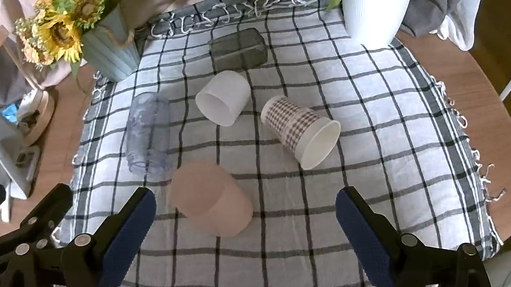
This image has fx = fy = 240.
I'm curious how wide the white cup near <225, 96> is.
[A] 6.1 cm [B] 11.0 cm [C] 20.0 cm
A
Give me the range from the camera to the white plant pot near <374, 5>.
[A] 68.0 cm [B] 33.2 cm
B
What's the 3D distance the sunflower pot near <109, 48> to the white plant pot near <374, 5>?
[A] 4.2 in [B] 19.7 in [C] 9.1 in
B
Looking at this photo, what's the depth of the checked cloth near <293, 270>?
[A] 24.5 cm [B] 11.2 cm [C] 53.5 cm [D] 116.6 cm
A
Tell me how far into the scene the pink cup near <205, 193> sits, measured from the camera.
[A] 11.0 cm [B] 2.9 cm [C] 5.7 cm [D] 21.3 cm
D
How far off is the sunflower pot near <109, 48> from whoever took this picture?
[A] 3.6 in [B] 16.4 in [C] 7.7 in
B
